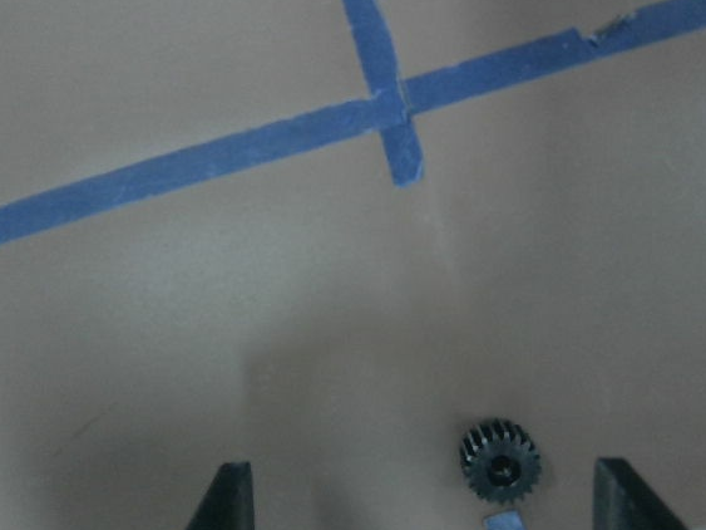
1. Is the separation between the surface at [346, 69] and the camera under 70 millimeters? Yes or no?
No.
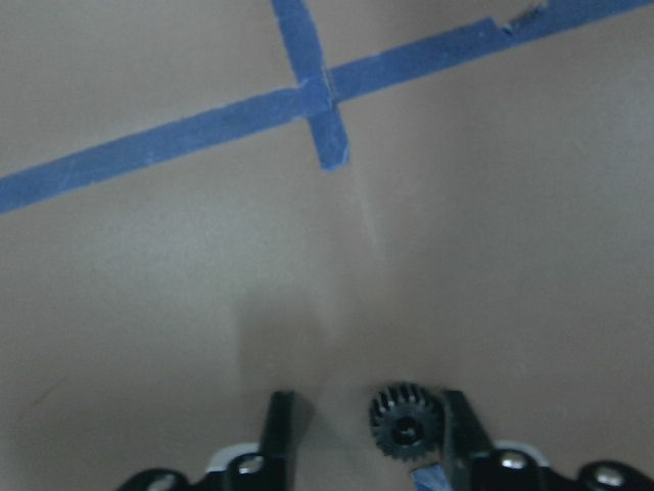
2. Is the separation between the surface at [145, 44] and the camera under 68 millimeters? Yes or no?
No.
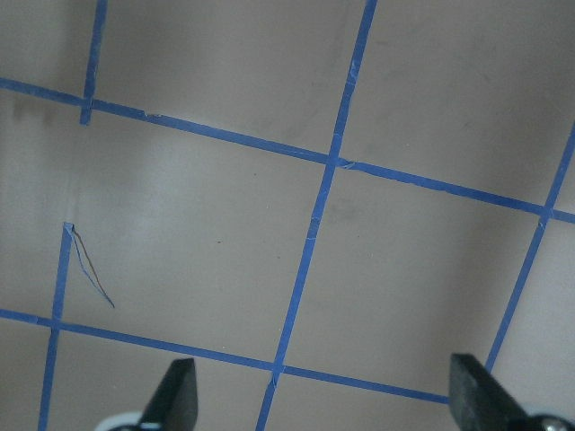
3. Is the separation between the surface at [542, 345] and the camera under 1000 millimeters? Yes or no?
Yes.
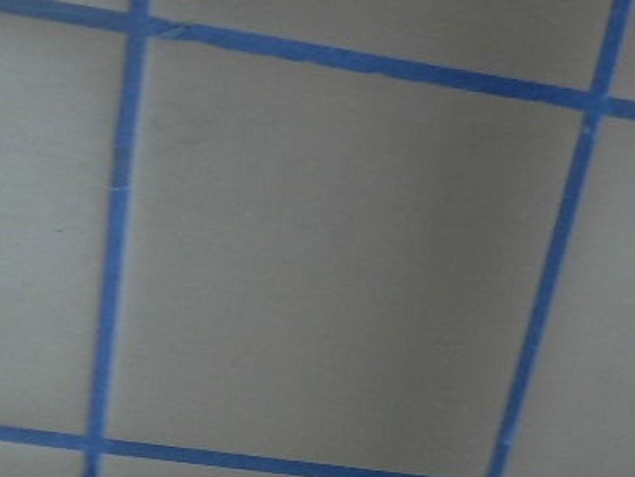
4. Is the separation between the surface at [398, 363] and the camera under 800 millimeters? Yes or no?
Yes.
